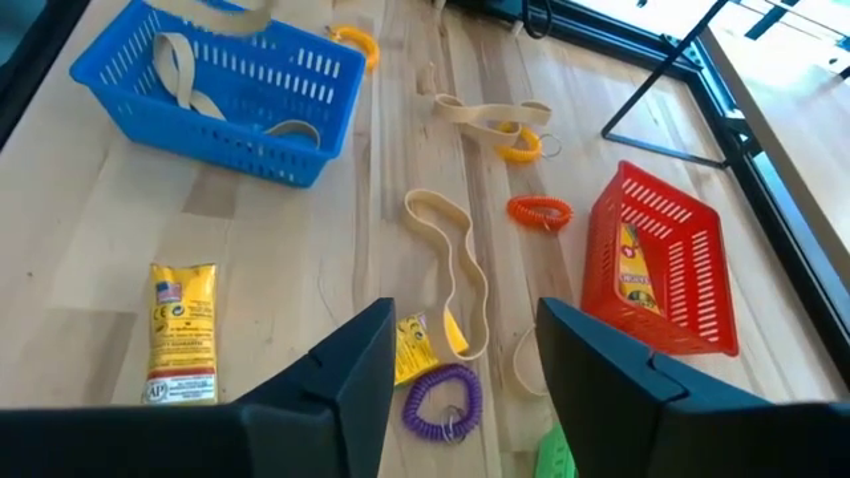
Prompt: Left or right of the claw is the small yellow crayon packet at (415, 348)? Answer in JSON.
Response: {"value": "left"}

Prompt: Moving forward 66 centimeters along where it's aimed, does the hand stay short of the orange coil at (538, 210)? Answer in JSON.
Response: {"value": false}

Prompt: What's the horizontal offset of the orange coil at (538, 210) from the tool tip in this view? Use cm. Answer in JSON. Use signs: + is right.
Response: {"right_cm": 8.5}

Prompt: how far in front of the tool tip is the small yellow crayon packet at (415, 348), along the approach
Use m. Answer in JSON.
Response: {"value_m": 0.137}

